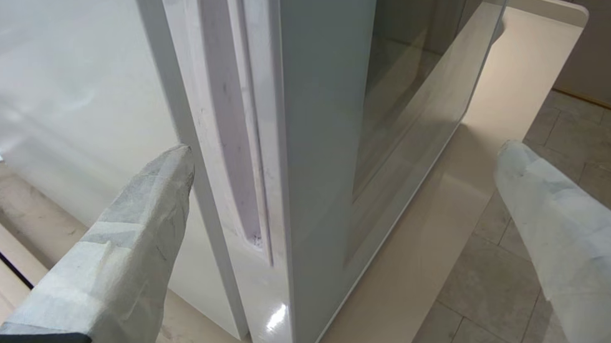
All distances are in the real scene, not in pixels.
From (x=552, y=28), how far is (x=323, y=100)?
758mm

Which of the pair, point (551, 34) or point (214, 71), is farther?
point (551, 34)

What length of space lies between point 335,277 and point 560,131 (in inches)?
78.76

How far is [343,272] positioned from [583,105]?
2.225 m

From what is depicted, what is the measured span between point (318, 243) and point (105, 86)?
122mm

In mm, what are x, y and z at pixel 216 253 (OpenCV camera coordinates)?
(-49, 45, 224)

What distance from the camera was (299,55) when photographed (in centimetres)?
11.8

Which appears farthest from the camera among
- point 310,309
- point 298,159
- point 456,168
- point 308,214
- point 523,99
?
point 523,99

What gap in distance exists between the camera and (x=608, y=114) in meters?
1.953

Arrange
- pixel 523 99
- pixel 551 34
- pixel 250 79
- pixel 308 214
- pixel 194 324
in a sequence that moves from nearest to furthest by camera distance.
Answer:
pixel 250 79
pixel 308 214
pixel 194 324
pixel 523 99
pixel 551 34

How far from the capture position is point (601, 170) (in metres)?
1.710

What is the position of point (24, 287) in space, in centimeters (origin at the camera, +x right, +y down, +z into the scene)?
(-24.9, 10.3, 35.9)

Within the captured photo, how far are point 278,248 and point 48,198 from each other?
36.2cm

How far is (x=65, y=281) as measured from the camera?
91 millimetres

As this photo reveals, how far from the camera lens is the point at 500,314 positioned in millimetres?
1277

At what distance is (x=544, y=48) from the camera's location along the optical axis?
673 mm

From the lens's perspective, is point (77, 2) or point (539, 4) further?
point (539, 4)

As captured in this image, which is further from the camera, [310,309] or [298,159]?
[310,309]

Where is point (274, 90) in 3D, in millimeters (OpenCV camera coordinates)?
(-9, -23, 117)

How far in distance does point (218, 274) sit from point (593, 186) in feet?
6.174

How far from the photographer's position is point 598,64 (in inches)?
73.35

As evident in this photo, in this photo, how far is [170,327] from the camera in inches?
13.51

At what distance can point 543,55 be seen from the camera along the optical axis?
657 millimetres
